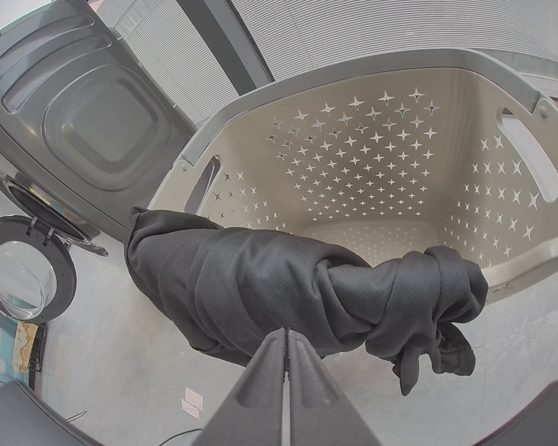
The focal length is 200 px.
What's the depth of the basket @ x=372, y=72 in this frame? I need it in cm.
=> 19
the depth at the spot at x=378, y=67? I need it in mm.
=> 184
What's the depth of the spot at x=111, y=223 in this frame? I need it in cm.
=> 31
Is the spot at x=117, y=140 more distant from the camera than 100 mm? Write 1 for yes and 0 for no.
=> 1
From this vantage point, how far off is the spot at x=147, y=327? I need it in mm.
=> 587
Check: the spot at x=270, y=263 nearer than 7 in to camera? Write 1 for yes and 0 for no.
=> 1
